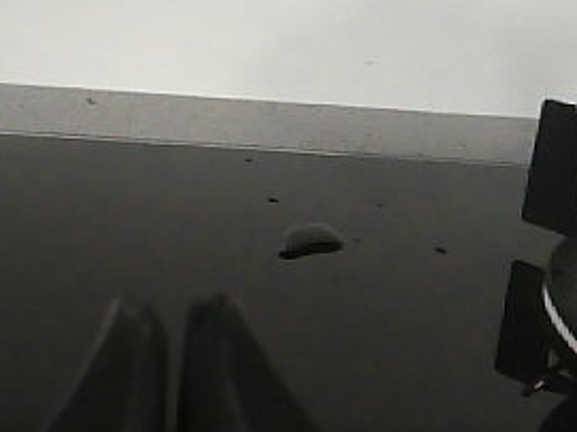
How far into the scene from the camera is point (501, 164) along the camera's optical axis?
1.707 ft

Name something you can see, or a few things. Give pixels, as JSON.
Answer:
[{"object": "black glass cooktop", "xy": [135, 228]}]

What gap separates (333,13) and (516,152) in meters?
0.121

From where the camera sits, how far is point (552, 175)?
1.385 ft

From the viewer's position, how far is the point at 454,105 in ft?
1.993

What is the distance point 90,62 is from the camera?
566 mm

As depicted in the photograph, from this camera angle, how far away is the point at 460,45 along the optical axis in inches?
23.37

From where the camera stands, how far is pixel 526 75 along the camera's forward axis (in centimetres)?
60.6

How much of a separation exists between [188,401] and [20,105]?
0.461m

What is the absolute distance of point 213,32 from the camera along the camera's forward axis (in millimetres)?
569

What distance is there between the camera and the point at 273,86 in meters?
0.587

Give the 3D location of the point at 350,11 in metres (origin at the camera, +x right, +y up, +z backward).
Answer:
(0.035, 0.112, -0.576)

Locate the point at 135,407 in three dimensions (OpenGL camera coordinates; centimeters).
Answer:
(-1.3, -1.6, -9.0)
